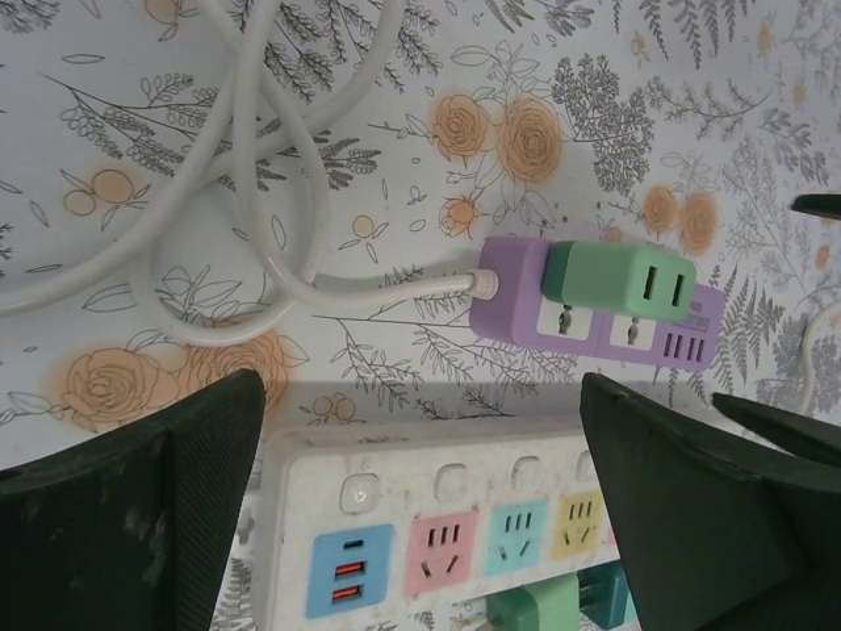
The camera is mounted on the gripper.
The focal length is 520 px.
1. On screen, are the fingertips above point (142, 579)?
Yes
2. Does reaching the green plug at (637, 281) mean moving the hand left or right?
Right
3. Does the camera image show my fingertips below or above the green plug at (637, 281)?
Below
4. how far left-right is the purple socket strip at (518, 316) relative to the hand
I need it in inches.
Right: 1.7 in
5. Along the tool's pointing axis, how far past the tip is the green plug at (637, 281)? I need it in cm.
5.0 cm
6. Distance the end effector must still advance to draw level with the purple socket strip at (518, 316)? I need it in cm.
6.2 cm
